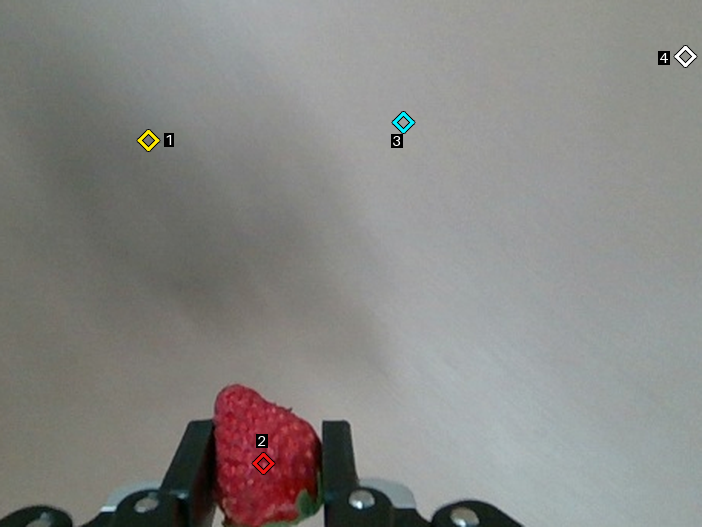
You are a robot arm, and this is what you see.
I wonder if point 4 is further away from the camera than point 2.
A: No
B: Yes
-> B
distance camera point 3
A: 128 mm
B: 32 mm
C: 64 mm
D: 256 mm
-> D
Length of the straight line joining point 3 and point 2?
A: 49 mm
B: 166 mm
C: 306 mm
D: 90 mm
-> B
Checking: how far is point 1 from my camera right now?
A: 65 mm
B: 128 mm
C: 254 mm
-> C
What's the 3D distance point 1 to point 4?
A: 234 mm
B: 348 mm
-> A
